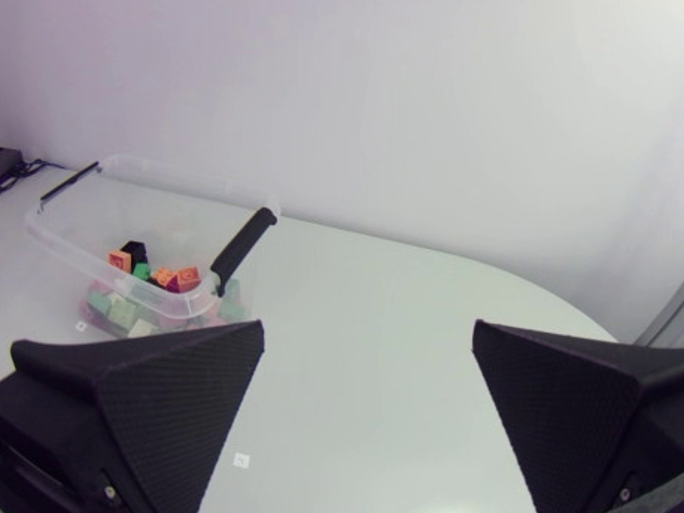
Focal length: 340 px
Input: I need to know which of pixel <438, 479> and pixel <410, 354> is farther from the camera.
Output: pixel <410, 354>
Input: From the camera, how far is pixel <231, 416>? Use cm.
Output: 8.3 cm
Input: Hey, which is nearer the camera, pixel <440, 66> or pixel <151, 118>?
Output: pixel <440, 66>
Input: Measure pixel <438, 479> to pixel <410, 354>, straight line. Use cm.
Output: 18.2 cm
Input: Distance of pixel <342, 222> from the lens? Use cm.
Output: 66.8 cm
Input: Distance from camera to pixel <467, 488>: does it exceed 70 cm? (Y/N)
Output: N
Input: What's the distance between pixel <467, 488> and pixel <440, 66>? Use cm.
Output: 59.3 cm
